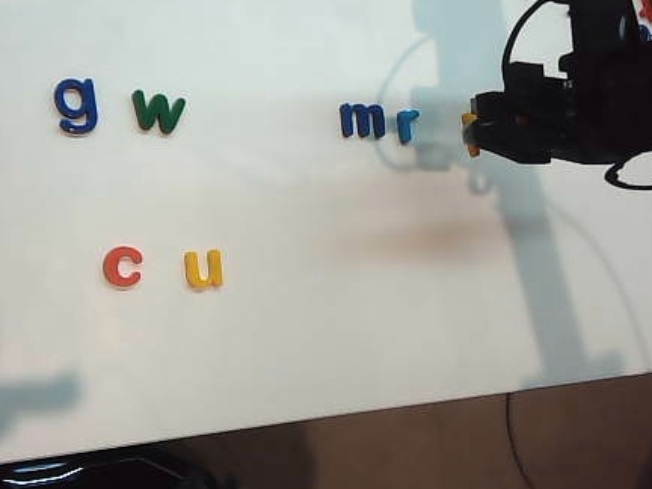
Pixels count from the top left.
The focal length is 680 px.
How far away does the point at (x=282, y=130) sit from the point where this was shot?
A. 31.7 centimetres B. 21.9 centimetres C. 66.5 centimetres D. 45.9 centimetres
D

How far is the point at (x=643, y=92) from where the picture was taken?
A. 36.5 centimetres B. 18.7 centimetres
A

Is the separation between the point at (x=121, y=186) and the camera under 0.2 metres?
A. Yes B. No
B

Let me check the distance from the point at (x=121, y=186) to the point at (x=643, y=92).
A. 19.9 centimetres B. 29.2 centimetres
B

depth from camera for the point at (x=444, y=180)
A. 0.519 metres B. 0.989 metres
A

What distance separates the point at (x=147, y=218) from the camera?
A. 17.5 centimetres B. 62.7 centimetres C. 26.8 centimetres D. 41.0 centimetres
D

